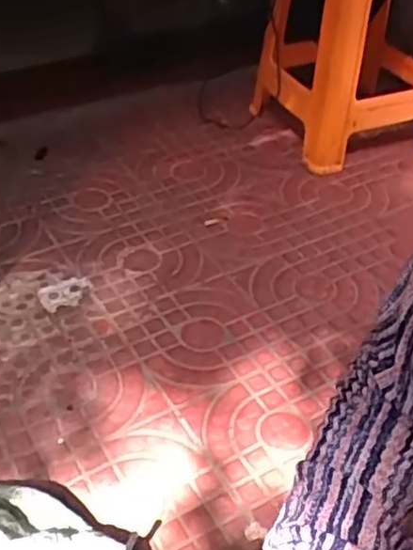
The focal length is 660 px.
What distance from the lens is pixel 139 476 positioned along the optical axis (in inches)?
38.12

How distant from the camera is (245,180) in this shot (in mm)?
1747

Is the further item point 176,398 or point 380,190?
point 380,190

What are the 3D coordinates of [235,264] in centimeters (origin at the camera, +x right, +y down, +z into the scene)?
(6.3, -2.2, 141.8)

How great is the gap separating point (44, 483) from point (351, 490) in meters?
0.706

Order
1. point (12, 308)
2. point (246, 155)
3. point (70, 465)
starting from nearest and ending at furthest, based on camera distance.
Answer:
point (70, 465) < point (12, 308) < point (246, 155)

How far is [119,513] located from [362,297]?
0.664 m

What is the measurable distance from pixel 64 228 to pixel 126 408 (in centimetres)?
59.7

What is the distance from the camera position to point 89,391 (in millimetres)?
1107

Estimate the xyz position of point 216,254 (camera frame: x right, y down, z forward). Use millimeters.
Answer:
(23, -45, 1454)

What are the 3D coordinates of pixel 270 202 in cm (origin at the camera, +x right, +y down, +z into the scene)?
(16.3, -18.3, 167.3)

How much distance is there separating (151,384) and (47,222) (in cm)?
60.6

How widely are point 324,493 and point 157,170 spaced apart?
58.05 inches

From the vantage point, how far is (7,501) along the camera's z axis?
0.852m

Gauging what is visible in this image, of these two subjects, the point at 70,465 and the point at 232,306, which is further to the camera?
the point at 232,306

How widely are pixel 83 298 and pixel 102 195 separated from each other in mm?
445

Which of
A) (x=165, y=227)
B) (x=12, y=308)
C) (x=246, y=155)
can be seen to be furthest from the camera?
(x=246, y=155)

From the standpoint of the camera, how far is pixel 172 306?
1.288 m

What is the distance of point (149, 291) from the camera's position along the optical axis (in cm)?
133.0

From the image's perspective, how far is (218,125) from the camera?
2014 millimetres

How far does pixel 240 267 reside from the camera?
141.1cm

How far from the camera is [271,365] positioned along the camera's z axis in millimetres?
1151

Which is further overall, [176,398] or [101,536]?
[176,398]
